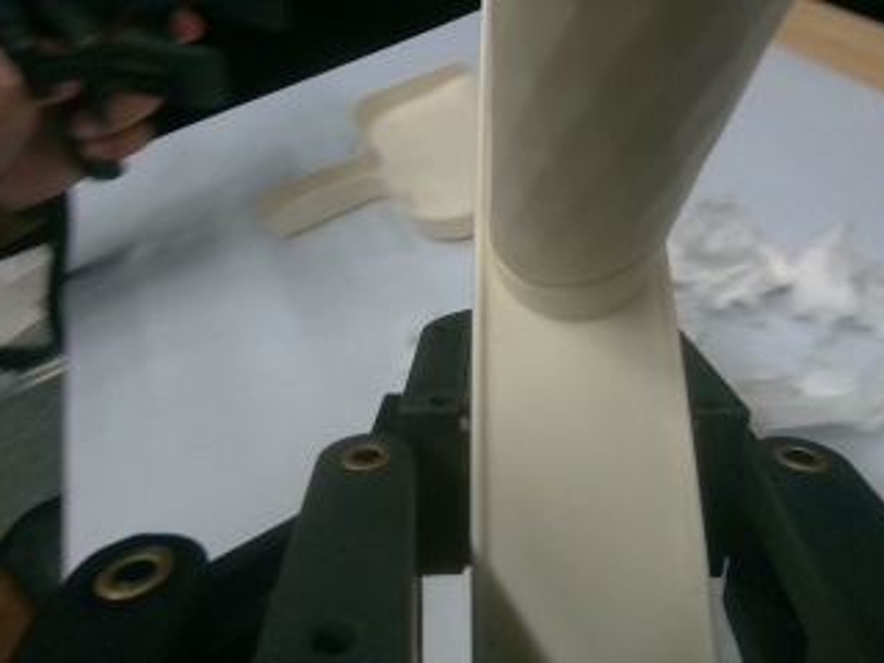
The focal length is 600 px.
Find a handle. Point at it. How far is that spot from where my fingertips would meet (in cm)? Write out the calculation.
Where the fingertips would meet: pixel (535, 366), depth ~ 11.2 cm
Handle: pixel (308, 200), depth ~ 36.7 cm
Ahead = object depth - fingertip depth = 36.7 - 11.2 = 25.5 cm
Right of the fingertips ~ -11.9 cm
Down from the fingertips ~ -8.6 cm
Total distance = sqrt(ahead**2 + right**2 + down**2) = sqrt(25.5**2 + (-11.9)**2 + (-8.6)**2) = 29.4 cm
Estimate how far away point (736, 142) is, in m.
0.357
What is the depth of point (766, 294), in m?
0.278
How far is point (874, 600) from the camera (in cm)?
5.1
